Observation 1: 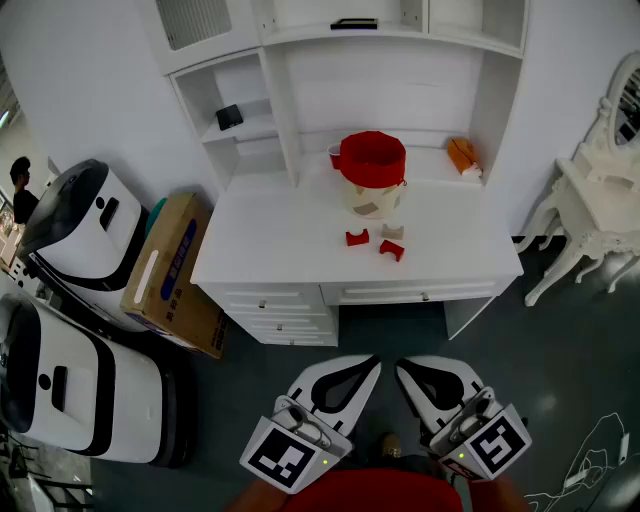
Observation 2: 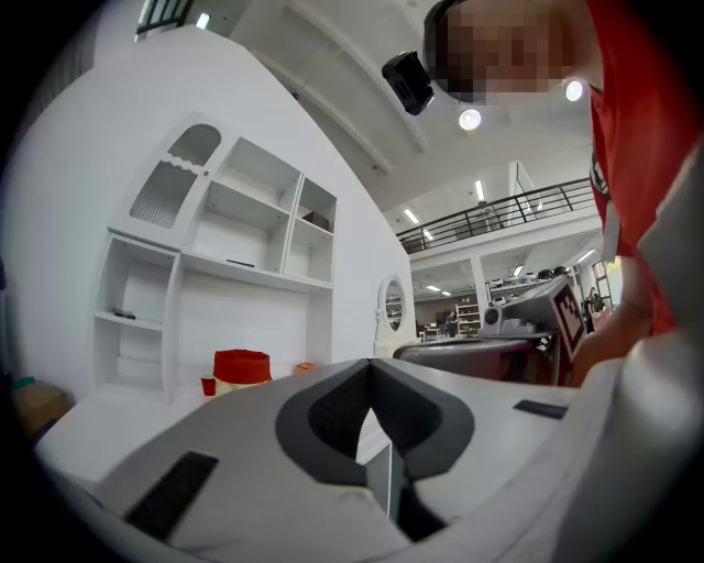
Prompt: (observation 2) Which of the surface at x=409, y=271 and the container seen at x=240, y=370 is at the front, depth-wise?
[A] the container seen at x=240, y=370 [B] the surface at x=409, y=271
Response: A

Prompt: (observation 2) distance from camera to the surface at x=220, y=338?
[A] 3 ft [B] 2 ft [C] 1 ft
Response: B

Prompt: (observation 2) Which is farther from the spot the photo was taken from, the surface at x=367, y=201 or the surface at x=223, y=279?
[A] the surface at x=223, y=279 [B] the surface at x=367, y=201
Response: B

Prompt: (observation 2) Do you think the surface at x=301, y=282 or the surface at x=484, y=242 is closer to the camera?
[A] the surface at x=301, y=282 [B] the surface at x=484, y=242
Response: A

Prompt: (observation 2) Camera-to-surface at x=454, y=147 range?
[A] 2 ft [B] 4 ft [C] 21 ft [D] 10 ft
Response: D

